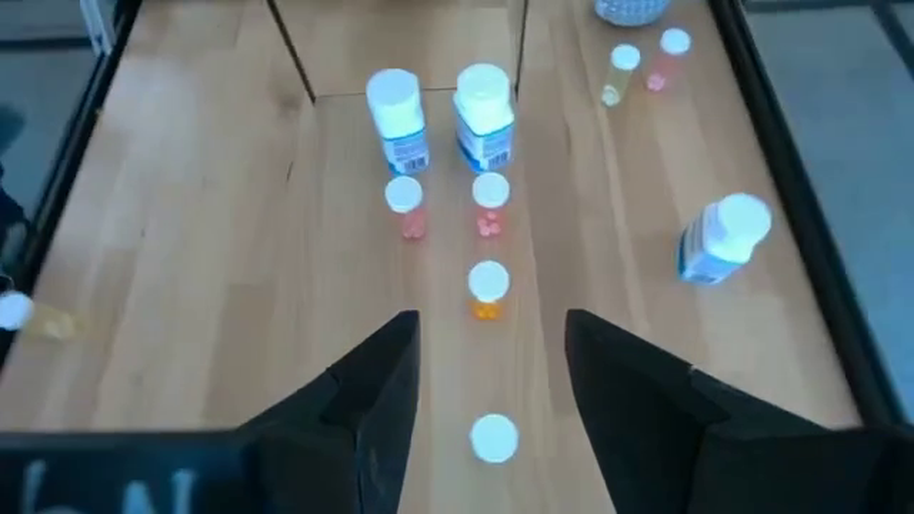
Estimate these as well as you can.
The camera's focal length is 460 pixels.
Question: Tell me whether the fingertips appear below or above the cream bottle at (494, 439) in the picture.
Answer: Above.

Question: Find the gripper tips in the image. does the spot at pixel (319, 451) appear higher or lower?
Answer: Lower.

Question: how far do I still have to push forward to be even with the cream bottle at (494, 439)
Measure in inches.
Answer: 4.6 in.

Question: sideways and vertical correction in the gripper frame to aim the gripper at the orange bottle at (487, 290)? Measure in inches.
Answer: Right 0.4 in and down 2.9 in.

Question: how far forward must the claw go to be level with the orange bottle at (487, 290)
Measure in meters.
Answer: 0.181 m.

